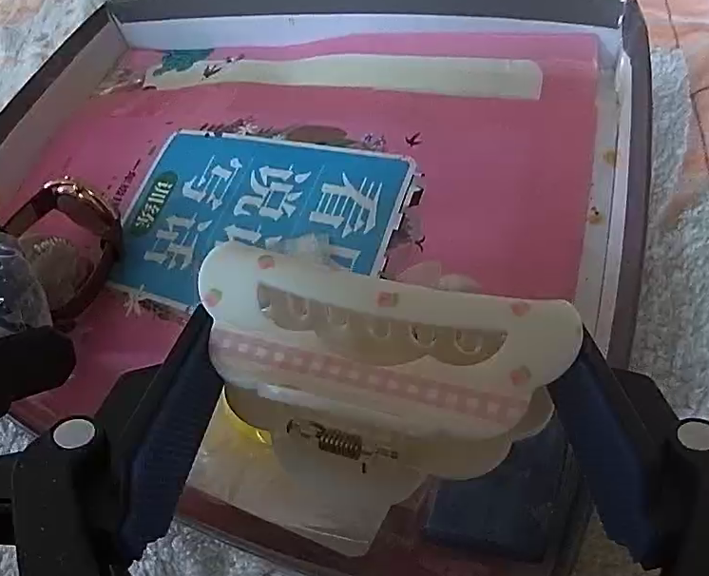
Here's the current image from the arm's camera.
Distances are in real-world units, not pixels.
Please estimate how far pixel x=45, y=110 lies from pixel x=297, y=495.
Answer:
Approximately 0.266 m.
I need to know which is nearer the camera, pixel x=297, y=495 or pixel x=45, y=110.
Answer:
Closer: pixel x=297, y=495
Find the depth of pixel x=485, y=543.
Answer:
I'd estimate 0.126 m.
